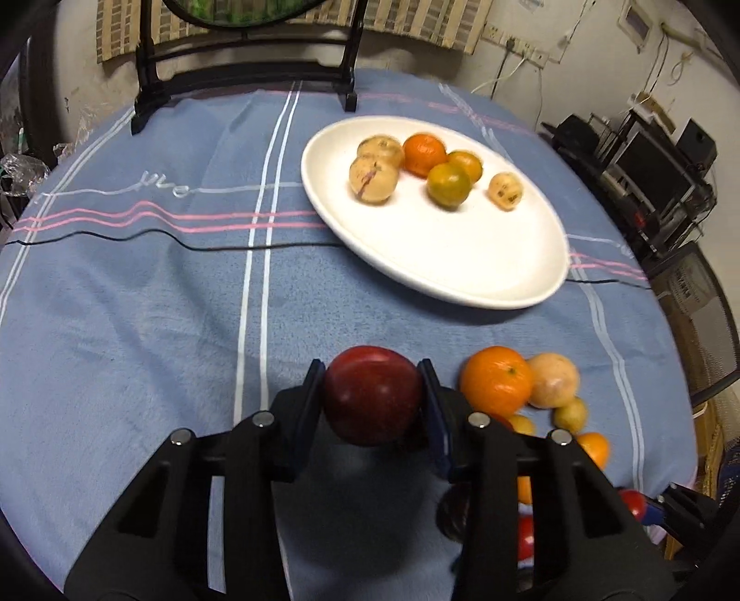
Estimate depth: point 358,399. Answer in mm. Roughly is fine. 97 millimeters
Tell me whether point 266,295 is closer to the camera than point 206,107. yes
Give an estimate of the distance between point 230,170 and point 395,124. Answer in mm. Roughly is fine. 186 millimeters
How far into the scene is point 395,124, counting from the camera? Answer in mm. Roughly is fine. 282 millimeters
Find the real distance, not the image one, between point 186,95 and point 358,399. Answer in mm. Roughly is fine. 542 millimeters
camera to point 465,473 distance pls
Answer in mm. Roughly is fine. 64 millimeters
From the camera's point of view, which is nearer: point 186,95 or point 230,170? point 230,170
